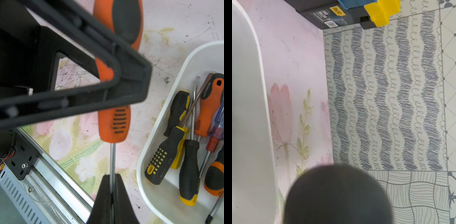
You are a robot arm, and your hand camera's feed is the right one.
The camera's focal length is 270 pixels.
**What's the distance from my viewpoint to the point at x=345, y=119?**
0.777 meters

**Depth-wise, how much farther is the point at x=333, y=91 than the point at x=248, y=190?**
0.475 meters

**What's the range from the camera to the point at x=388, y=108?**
0.739 meters

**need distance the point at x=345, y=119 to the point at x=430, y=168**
0.247 meters

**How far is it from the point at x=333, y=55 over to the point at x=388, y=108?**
0.205 meters

